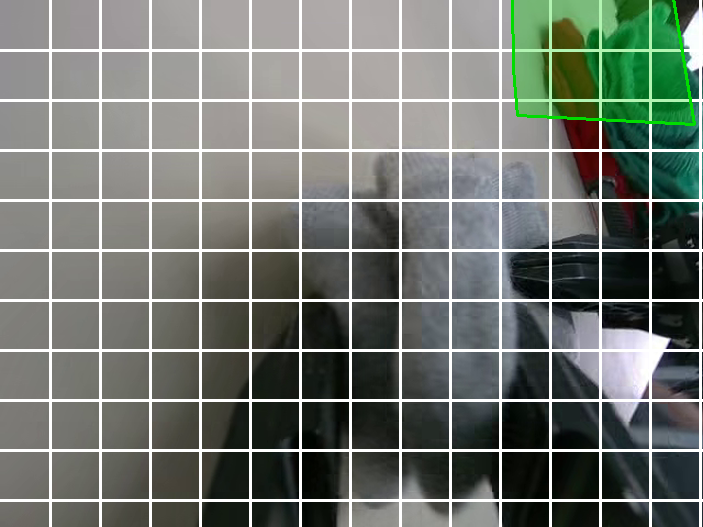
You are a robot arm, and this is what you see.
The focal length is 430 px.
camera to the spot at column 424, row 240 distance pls 6.7 cm
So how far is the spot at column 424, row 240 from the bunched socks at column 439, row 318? 1.2 cm
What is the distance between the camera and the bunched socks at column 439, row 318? 6.3 cm
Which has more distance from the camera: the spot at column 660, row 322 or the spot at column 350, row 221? The spot at column 660, row 322
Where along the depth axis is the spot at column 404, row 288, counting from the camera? 6.7 cm
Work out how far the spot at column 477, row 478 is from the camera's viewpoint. 6.6 cm
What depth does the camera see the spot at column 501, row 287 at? 6.6 cm
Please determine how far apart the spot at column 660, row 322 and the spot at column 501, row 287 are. 17.2 cm
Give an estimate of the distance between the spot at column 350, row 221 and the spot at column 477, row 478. 4.7 cm
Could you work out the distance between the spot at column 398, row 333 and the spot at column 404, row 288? 0.7 cm
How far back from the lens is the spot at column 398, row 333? 6.6 cm
